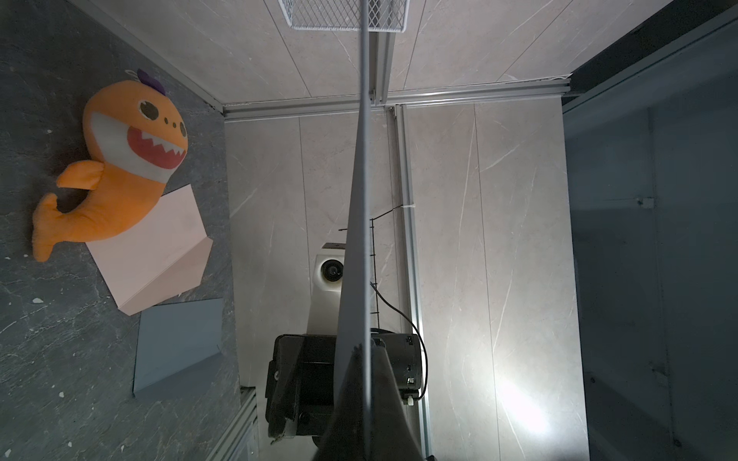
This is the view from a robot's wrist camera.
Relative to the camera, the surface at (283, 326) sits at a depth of 746mm.
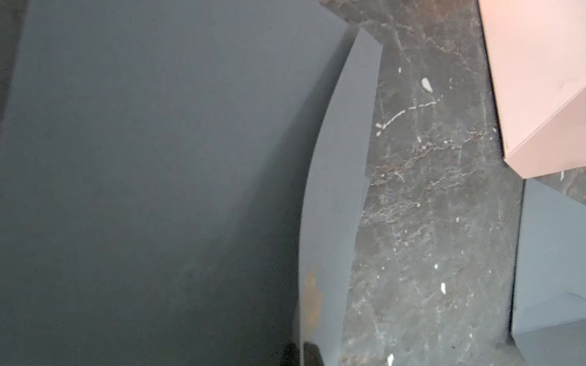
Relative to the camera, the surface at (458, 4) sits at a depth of 159mm.
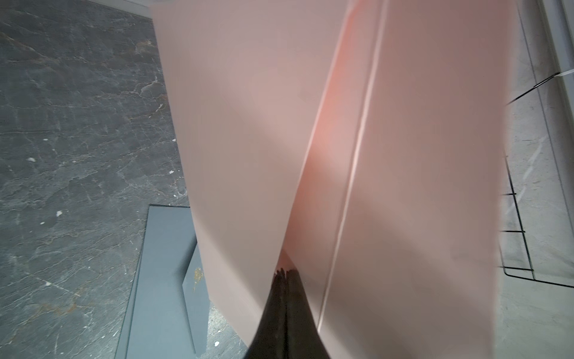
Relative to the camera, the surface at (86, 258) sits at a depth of 266mm.
